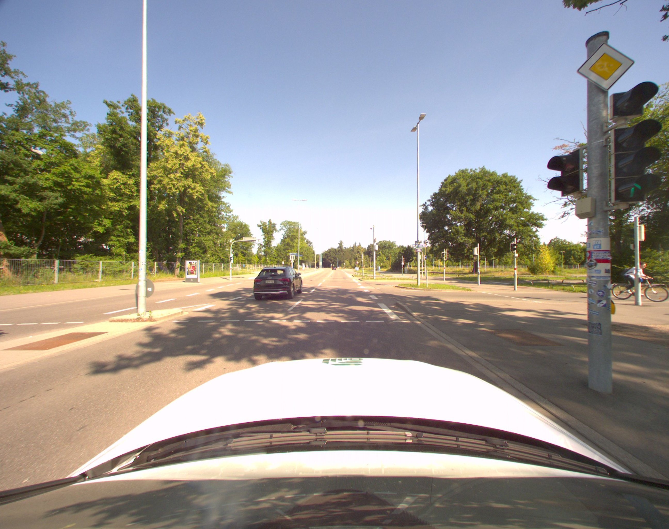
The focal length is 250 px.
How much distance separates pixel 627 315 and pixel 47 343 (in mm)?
14777

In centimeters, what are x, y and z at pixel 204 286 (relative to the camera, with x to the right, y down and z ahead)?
(-1219, 209, 2264)

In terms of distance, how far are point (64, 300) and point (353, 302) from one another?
15.2 meters

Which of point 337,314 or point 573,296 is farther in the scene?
point 573,296

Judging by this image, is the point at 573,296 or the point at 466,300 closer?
the point at 466,300

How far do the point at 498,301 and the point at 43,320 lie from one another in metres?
15.7

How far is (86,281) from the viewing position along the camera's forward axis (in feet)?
72.0

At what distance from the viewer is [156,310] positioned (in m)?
8.32

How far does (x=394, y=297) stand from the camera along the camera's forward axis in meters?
12.0

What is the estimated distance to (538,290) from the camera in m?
16.3

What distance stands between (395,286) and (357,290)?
432 centimetres

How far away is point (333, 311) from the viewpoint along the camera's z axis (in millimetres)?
8444

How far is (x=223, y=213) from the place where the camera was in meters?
50.7

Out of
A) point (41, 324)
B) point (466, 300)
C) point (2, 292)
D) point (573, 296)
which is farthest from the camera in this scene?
point (2, 292)

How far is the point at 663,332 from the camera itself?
5452mm

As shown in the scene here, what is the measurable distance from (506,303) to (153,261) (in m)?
39.2

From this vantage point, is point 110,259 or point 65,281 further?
point 110,259

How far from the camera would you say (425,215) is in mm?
50209

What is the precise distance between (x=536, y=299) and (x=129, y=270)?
3666 cm

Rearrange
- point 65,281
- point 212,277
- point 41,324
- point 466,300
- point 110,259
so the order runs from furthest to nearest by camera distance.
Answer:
point 212,277 → point 110,259 → point 65,281 → point 466,300 → point 41,324

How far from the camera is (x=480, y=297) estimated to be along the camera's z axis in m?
12.6

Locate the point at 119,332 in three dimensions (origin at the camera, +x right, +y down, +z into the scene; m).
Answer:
(-5.26, 1.64, 5.98)

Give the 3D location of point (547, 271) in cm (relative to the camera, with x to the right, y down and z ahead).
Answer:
(3214, 136, 3858)
